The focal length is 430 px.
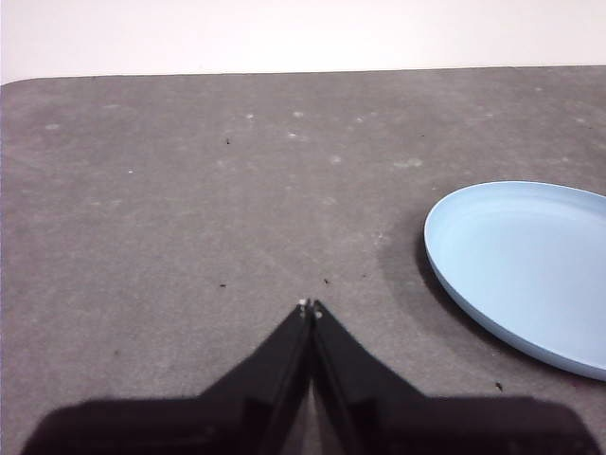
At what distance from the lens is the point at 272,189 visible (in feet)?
1.330

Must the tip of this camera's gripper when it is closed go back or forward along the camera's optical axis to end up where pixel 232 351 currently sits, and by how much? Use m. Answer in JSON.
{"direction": "forward", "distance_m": 0.117}

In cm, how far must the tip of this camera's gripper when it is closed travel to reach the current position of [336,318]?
14.4

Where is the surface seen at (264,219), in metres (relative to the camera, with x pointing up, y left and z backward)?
(0.007, 0.038, -0.362)

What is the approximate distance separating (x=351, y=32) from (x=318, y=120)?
0.249 meters

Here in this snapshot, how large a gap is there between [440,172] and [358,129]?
5.26 inches

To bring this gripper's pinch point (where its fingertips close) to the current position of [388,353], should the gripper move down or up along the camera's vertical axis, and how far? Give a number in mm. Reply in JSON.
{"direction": "down", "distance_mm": 46}

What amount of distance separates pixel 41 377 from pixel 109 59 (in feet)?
1.926

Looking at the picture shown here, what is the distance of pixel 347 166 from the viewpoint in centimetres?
45.1

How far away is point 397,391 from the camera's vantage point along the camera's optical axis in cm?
8.0

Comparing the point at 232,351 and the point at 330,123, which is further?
the point at 330,123

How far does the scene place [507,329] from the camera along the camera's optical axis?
0.237 metres

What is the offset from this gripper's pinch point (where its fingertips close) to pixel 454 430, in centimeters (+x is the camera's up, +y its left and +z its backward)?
(0.2, -1.8, 8.1)

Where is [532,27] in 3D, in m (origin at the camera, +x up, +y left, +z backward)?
(0.351, -0.388, -0.754)

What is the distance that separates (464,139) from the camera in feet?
1.688

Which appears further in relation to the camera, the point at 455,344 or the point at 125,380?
the point at 455,344

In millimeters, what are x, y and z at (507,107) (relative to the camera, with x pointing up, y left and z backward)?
(170, -277, -609)

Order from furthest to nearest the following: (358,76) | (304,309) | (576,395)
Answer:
(358,76)
(576,395)
(304,309)

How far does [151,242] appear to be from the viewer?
1.093 ft

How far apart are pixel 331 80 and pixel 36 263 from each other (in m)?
0.526

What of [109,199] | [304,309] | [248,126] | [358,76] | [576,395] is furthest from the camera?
[358,76]

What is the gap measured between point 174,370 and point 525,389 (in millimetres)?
192

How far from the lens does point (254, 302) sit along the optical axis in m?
0.282

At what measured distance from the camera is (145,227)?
34.9 centimetres

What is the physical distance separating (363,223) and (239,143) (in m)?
0.201

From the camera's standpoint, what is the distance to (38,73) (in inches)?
26.41

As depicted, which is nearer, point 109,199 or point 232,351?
point 232,351
